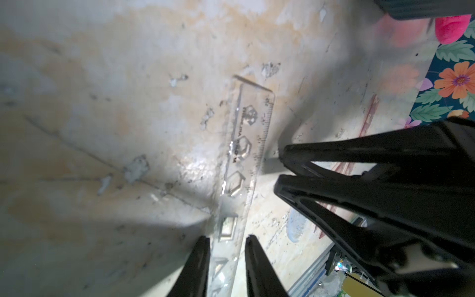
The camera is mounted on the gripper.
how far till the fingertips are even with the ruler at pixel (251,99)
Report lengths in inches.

0.9 inches

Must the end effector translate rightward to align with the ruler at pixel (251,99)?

yep

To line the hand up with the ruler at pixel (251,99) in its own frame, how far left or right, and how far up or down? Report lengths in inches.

right by 0.4 inches and up by 2.8 inches

